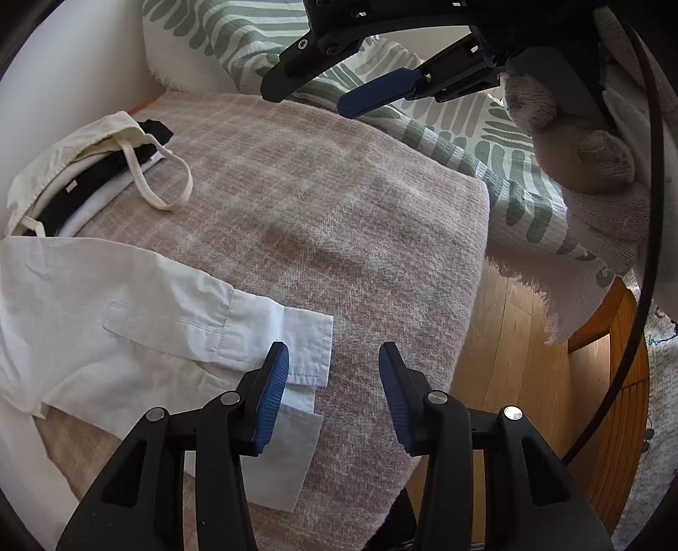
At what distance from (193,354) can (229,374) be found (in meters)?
0.022

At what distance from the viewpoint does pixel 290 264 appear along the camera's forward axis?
14.4 centimetres

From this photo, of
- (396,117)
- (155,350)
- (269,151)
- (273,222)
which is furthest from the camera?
(396,117)

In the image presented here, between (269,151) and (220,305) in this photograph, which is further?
(269,151)

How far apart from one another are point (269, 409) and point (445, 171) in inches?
9.67

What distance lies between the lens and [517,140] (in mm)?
430

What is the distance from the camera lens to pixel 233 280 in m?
0.134

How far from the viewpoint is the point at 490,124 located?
45.8 centimetres

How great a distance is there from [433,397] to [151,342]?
13.6cm

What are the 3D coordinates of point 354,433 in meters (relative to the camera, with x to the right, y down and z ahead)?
(0.008, 0.071, 0.102)

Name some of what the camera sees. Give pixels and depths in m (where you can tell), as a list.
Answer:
- white shirt (106, 322)
- plaid blanket (322, 221): 0.161 m
- black garment (72, 199)

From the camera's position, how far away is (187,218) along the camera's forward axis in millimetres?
152

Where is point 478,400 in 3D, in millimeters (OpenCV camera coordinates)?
(321, 276, 465)

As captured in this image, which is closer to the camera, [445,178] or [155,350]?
[155,350]

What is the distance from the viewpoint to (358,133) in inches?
8.81

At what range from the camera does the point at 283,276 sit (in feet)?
0.459

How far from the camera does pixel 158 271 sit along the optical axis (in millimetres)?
125

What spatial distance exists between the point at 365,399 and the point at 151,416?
0.303ft
